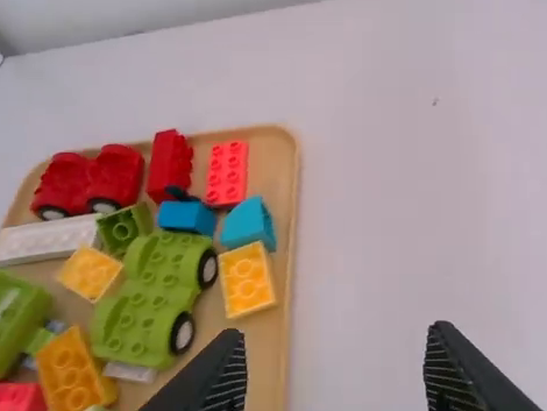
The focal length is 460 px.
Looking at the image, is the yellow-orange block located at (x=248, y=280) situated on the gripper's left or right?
Left
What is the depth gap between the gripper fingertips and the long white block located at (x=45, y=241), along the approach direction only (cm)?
Approximately 24.3 cm
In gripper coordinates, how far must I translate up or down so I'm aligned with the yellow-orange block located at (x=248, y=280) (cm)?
Down: 12.0 cm
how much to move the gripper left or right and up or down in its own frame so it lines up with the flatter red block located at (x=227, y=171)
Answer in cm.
Left: 9.0 cm / down: 8.5 cm
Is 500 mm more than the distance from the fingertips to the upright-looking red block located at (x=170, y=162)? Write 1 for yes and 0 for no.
1
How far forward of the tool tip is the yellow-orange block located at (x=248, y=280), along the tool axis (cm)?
Approximately 17.7 cm
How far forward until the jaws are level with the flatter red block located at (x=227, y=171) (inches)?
Approximately 10.9 in
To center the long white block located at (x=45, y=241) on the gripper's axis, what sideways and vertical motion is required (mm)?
Left: 238 mm / down: 133 mm
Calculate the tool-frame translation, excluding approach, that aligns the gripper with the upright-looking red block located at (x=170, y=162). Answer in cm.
Left: 13.3 cm / down: 7.3 cm
